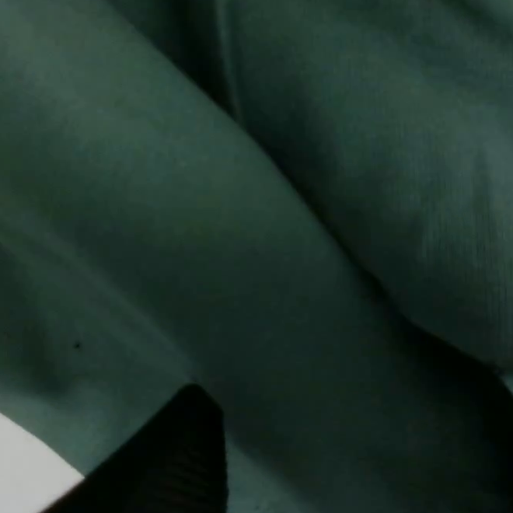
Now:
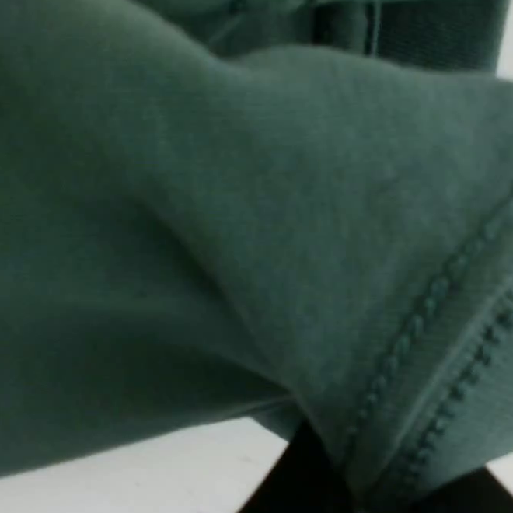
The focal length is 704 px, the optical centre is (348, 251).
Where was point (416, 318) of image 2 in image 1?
moved
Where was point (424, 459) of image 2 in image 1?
on the gripper
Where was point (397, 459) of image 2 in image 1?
on the gripper
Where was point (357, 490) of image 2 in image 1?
on the gripper
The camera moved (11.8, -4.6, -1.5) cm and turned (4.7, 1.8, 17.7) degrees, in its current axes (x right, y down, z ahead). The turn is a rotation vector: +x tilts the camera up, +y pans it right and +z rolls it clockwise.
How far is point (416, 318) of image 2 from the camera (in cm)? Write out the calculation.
Same point in image 1: it moved, so can't triangulate
Estimated depth ≈ 8.1 cm
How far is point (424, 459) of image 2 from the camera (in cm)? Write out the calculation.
Same point in image 1: it moves with the camera, so can't triangulate
Estimated depth ≈ 8.6 cm
